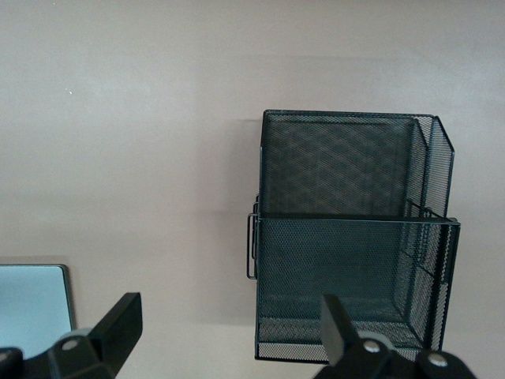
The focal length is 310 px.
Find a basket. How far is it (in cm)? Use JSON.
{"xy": [314, 241], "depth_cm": 53.2}
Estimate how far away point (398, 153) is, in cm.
50.1
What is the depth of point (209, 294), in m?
0.562
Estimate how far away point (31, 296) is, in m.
0.568
